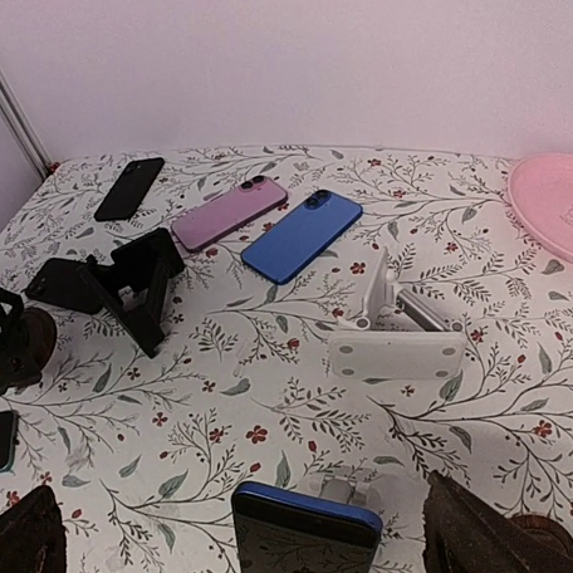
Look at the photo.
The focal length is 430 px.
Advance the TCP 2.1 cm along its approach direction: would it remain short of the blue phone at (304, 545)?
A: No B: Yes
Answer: B
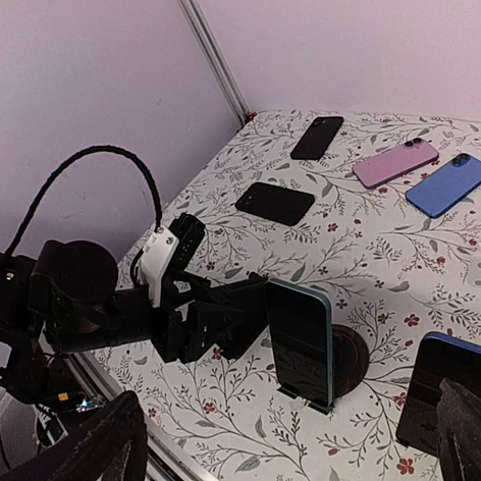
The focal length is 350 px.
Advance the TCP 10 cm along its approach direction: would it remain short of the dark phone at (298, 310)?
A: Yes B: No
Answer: A
